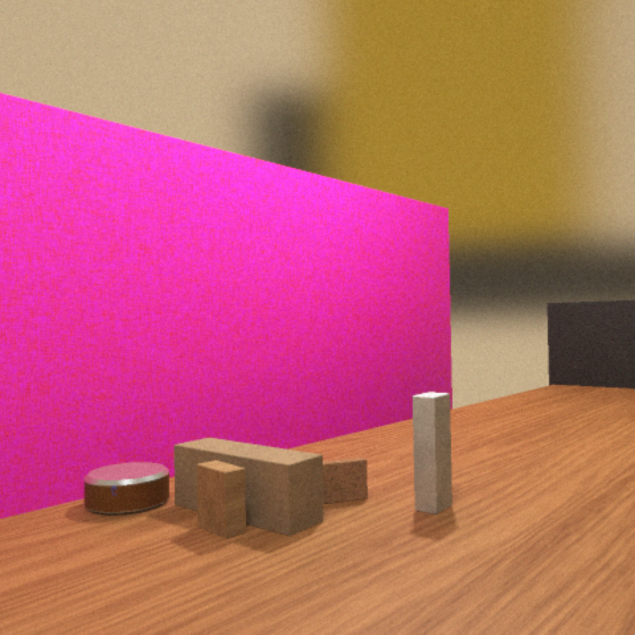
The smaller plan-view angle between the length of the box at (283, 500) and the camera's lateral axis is 39 deg.
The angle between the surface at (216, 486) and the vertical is 0 deg.
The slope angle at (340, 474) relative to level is 90 deg.
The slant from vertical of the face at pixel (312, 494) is 0 deg.
